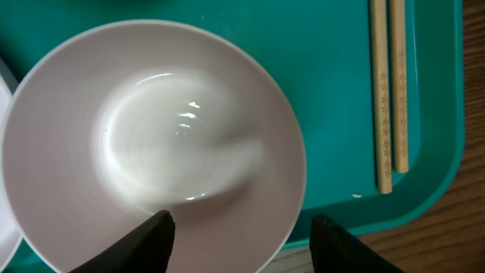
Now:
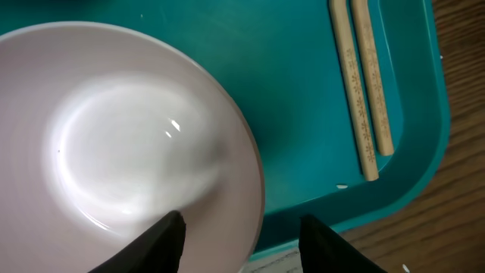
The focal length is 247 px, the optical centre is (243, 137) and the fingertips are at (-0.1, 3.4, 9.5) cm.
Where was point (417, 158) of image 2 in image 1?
[429, 178]
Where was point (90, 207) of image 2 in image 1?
[126, 184]
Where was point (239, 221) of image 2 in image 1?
[268, 214]
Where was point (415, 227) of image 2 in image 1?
[415, 241]
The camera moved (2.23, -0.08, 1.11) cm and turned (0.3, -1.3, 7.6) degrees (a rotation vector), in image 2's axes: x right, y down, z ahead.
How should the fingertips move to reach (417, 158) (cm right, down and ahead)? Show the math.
Same point in image 1: (429, 178)
Lens distortion: small
Corrected for the turn = (429, 178) rotated by (-0.3, 1.3, -7.6) degrees = (442, 154)
Shift in x = 442 - 417 = 25 px
Pixels from centre = 442 - 243 = 199 px
Depth = (focal length · move right - pixels from centre · move ahead) / shift = (247 · 2.23 - 199 · 1.11) / 25 = (550.81 - 220.89) / 25 = 329.92 / 25 = 13.2 cm
Right of the camera = (x - centre x) · depth / focal length = (417 - 243) · 13.2 / 247 = 9.3 cm
Down from the camera = (y - centre y) · depth / focal length = (158 - 137) · 13.2 / 247 = 1.1 cm
From the fingertips = (right, down, depth) - fingertips = (9.3, 1.1, 13.2) - (-0.1, 3.4, 9.5) = (9.4, -2.3, 3.7) cm
Between the fingers? no
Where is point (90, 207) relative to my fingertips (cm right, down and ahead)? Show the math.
Same point in image 1: (126, 184)
Lens distortion: small
Corrected for the turn = (126, 184) rotated by (-0.3, 1.3, -7.6) degrees = (140, 199)
Shift in x = 140 - 90 = 50 px
Pixels from centre = 140 - 243 = -103 px
Depth = (focal length · move right - pixels from centre · move ahead) / shift = (247 · 2.23 - (-103) · 1.11) / 50 = (550.81 - (-114.33)) / 50 = 665.14 / 50 = 13.3 cm
Right of the camera = (x - centre x) · depth / focal length = (90 - 243) · 13.3 / 247 = -8.2 cm
Down from the camera = (y - centre y) · depth / focal length = (207 - 137) · 13.3 / 247 = 3.8 cm
From the fingertips = (right, down, depth) - fingertips = (-8.2, 3.8, 13.3) - (-0.1, 3.4, 9.5) = (-8.1, 0.4, 3.8) cm
Between the fingers? no
